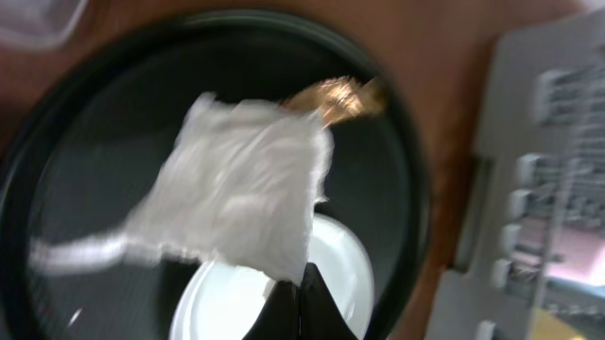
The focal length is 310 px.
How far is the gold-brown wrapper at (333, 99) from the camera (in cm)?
28.1
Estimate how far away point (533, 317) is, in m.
0.305
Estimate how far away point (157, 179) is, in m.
0.222
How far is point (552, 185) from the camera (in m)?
0.318
